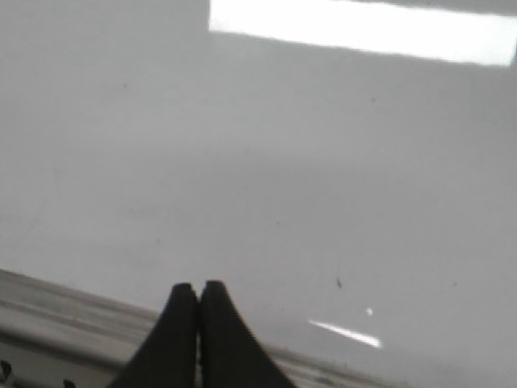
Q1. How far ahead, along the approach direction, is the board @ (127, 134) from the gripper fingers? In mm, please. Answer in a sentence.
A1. The axial distance from the jaws to the board @ (127, 134) is 88 millimeters.

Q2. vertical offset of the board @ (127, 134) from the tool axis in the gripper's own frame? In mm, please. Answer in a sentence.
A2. For the arm to point straight at the board @ (127, 134), its up/down shift in gripper coordinates is 22 millimeters up.

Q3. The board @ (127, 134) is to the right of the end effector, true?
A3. no

